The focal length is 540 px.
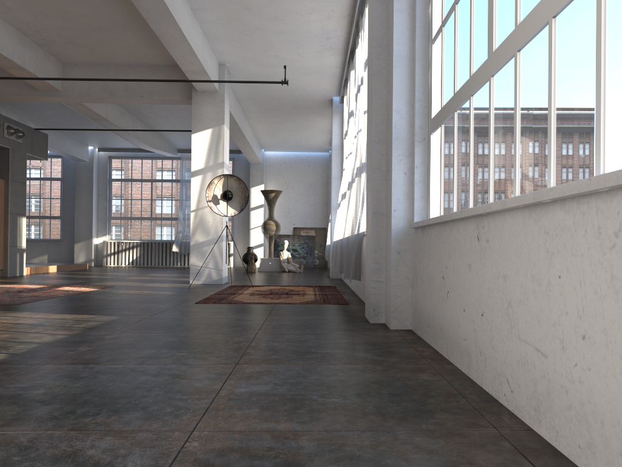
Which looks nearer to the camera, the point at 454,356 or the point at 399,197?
the point at 454,356

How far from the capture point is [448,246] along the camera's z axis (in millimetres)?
3230

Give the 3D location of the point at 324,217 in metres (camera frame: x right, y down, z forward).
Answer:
(-0.32, -0.95, 18.69)

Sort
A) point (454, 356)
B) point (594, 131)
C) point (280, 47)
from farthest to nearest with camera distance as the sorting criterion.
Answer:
point (280, 47), point (454, 356), point (594, 131)

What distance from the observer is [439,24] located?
13.2 feet

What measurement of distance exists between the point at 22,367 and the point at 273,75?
8392mm

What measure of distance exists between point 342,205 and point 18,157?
299 inches

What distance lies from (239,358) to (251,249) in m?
12.4

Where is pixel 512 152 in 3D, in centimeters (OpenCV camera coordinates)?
(84, -43, 252)

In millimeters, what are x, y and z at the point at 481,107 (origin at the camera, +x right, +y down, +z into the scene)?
(822, -765, 2987)

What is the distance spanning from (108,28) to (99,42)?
0.71 meters

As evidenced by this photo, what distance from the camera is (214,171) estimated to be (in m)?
9.71

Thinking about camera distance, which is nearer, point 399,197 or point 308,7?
point 399,197

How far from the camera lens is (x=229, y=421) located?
2.03 m

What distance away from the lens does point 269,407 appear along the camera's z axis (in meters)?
2.22

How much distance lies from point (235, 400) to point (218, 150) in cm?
795

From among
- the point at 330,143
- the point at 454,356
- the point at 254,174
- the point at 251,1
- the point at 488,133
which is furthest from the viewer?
the point at 254,174

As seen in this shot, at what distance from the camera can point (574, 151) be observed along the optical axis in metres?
1.93

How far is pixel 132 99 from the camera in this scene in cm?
987

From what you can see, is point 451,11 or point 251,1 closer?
point 451,11

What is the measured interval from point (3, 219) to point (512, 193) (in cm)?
1176

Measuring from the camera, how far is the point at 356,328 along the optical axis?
4.46 m

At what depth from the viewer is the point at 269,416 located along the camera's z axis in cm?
210
